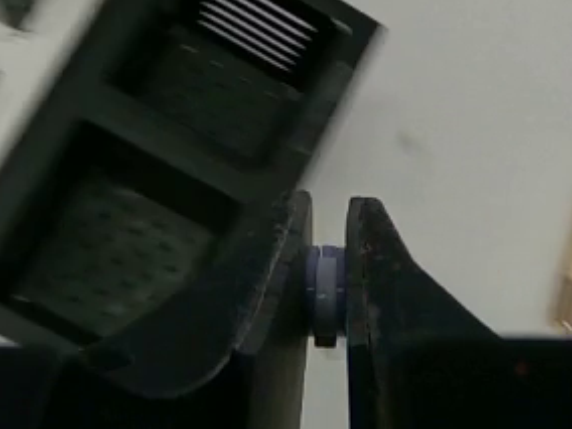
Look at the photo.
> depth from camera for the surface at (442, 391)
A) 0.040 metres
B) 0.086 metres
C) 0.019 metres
A
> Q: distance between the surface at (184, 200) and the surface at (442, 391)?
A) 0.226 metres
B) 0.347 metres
B
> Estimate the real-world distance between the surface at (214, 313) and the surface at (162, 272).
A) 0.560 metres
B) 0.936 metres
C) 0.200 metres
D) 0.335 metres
D
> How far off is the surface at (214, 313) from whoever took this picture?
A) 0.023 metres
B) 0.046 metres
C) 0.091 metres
C
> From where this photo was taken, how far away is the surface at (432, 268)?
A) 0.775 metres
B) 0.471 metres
B
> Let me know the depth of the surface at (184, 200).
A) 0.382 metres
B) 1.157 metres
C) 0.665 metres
A
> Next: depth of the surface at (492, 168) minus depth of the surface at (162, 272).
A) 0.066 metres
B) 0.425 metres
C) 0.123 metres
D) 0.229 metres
A
